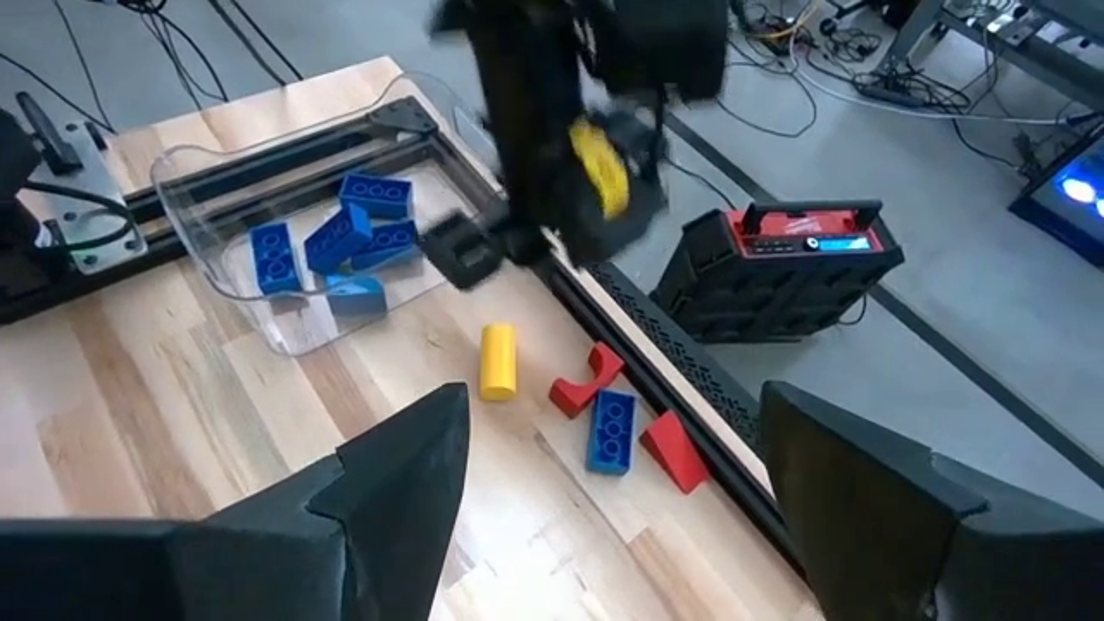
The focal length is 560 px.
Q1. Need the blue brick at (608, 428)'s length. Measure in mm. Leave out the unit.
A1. 70

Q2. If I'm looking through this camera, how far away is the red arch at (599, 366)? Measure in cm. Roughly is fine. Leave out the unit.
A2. 49

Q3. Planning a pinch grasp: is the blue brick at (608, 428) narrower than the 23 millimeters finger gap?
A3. no

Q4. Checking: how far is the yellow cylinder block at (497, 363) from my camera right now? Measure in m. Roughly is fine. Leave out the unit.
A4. 0.46

